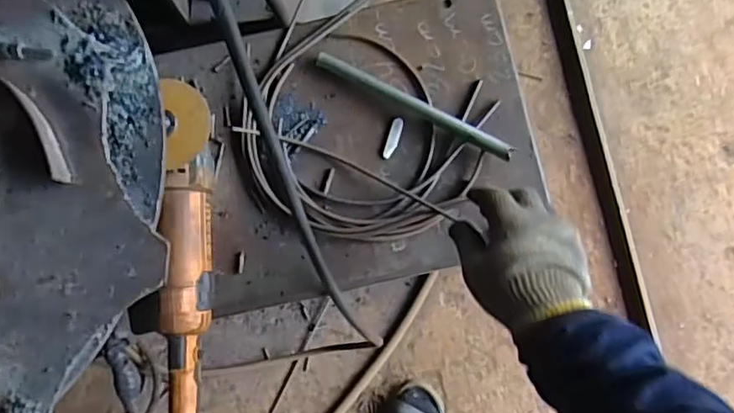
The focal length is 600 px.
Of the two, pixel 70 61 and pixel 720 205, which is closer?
pixel 70 61

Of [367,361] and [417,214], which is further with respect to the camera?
[367,361]

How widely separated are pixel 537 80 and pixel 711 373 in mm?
645

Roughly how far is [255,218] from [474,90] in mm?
292

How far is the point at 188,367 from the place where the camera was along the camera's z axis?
2.069 ft

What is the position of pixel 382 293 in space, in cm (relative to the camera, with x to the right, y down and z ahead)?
(2.9, 16.7, 115.2)

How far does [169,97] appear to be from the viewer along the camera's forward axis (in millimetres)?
618

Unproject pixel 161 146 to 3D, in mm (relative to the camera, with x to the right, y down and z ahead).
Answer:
(-138, -40, 404)

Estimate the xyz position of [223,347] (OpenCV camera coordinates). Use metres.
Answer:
(-0.278, 0.273, 1.169)

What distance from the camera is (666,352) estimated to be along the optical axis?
43.84 inches

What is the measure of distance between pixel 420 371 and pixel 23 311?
875 millimetres

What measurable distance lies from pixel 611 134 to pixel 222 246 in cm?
83.4

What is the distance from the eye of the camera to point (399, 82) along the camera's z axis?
27.61 inches

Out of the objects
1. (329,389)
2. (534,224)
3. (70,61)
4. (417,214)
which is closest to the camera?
(70,61)

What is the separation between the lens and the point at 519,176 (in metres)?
0.67

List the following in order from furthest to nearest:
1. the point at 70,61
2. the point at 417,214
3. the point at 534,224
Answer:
the point at 417,214 → the point at 534,224 → the point at 70,61

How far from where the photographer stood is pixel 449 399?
1126 millimetres

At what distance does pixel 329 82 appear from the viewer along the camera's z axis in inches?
28.02

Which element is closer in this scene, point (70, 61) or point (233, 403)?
point (70, 61)

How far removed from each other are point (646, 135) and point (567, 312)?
0.88 metres

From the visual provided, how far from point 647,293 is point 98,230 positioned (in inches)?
40.65

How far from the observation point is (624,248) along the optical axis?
113.6 cm

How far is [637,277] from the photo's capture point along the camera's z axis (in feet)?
3.65
